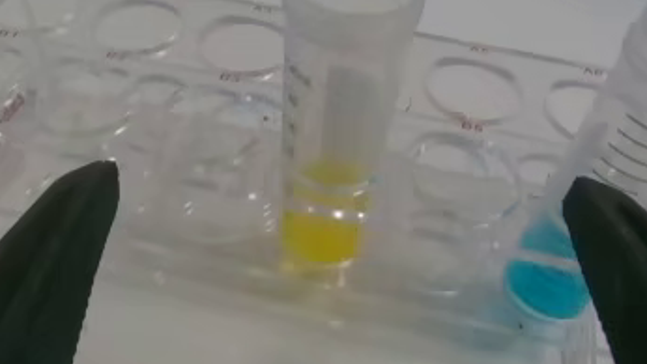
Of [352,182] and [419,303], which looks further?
[419,303]

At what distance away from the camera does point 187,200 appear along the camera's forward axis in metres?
0.215

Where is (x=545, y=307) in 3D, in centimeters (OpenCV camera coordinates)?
(6.9, 3.9, 19.2)

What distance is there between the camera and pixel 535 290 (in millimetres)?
192

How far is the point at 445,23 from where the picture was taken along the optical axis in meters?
0.332

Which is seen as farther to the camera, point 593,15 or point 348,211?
point 593,15

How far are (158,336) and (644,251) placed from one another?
15.5 centimetres

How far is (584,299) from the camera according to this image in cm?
18.7

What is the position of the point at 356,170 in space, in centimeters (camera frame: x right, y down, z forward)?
(0.9, -0.3, 16.5)

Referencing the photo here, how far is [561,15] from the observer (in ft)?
1.130

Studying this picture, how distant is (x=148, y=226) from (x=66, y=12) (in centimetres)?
7.9

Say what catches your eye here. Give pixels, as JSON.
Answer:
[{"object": "clear rack", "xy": [51, 49]}]

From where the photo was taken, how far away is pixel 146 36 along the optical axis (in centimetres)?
20.4

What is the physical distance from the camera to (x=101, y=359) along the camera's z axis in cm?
19.5

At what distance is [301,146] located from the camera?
0.522ft

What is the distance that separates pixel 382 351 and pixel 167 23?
0.441ft

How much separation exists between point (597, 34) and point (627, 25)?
2.1 centimetres

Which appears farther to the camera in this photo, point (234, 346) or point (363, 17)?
point (234, 346)
